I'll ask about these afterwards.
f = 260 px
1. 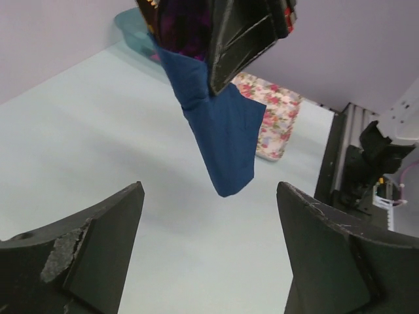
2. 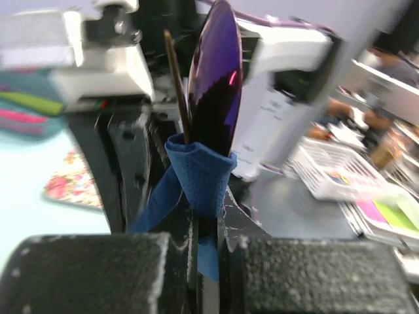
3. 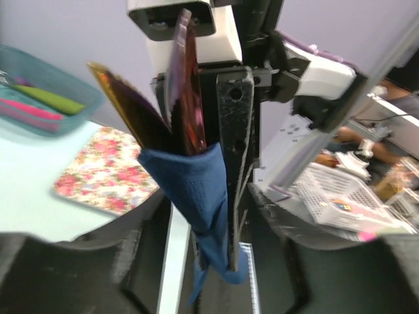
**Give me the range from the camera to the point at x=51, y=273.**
43 millimeters.

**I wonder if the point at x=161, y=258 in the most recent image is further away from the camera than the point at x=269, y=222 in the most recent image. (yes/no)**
Yes.

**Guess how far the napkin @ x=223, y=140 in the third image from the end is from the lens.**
243 millimeters.

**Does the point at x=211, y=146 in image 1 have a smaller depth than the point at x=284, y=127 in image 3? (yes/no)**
Yes.

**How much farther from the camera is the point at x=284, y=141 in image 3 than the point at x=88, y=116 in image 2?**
352 millimeters.

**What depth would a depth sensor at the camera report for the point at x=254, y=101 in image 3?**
193 millimeters.

